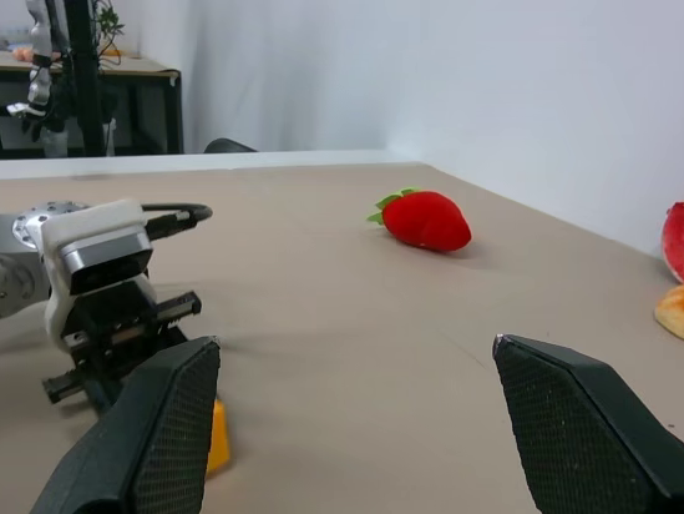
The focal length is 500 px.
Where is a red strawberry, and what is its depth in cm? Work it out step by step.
Position in the image: (422, 218)
Edge pixels: (383, 209), (469, 229)
Size in the image = √((469 − 383)² + (229 − 209)²) = 88 px
Actual size ≈ 9.3 cm
Distance from the camera = focal length × actual size ÷ size in the image = 500 × 9.3 ÷ 88 = 52.8 cm
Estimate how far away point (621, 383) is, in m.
0.074
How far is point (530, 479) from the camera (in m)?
0.089
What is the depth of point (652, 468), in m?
0.060
